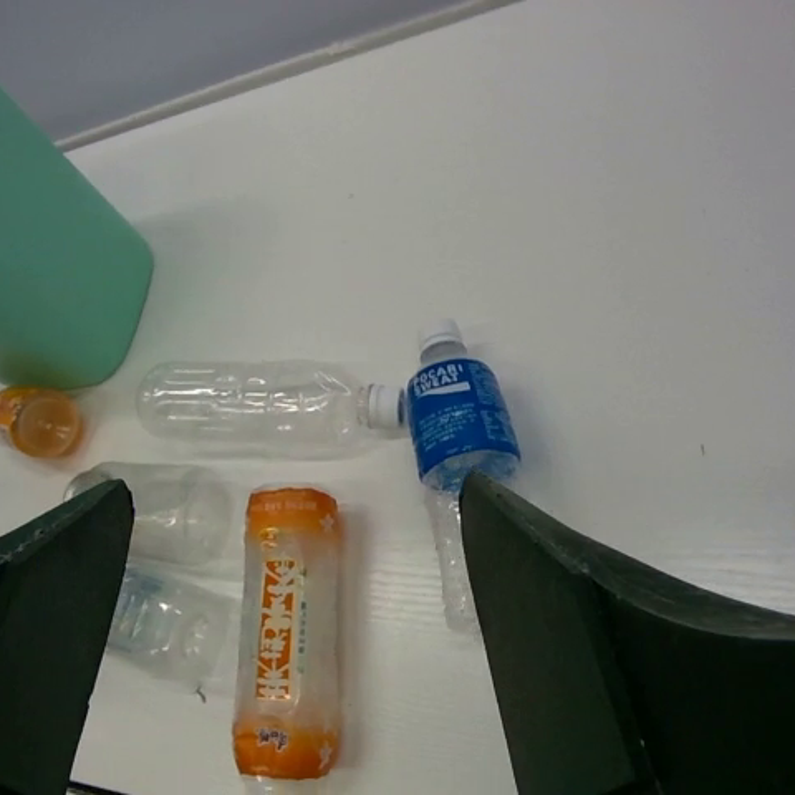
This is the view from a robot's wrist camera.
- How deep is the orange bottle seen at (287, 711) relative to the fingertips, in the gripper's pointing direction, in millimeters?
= 25
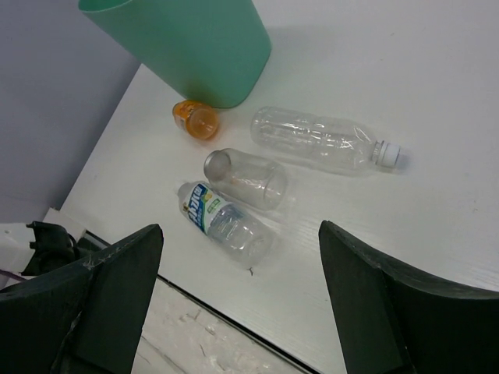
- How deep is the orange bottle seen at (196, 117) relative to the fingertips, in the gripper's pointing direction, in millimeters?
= 371
